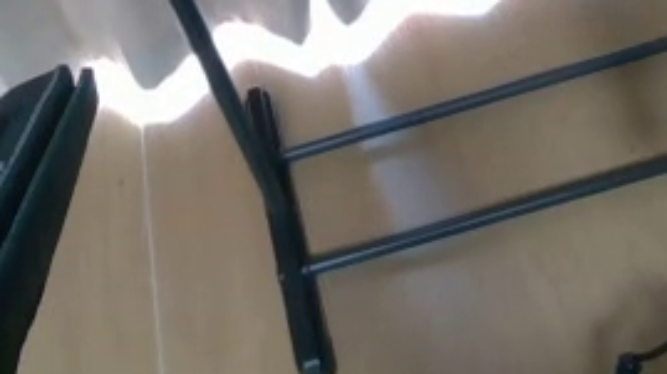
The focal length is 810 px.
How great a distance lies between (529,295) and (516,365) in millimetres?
76

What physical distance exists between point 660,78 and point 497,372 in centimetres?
40.7

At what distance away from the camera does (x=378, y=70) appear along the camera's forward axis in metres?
1.024

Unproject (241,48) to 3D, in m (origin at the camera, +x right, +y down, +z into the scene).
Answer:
(-0.124, -0.190, 1.073)

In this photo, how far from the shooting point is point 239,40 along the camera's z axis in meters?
1.068

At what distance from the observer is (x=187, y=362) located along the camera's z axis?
884 millimetres

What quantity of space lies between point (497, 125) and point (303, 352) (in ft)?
1.150

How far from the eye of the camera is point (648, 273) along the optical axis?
83.9 centimetres

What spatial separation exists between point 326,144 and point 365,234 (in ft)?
0.425

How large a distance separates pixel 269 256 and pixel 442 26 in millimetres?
380

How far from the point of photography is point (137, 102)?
1.074 m

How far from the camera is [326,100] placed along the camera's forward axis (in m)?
1.019

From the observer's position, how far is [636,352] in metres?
0.803

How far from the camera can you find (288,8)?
3.365 ft

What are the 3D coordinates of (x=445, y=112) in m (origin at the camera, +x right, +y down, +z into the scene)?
(0.135, -0.092, 0.972)

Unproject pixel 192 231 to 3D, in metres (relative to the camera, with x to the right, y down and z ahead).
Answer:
(-0.169, 0.051, 0.963)

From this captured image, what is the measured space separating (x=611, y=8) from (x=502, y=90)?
185 millimetres

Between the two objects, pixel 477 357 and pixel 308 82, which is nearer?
pixel 477 357

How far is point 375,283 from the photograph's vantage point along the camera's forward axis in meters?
0.889
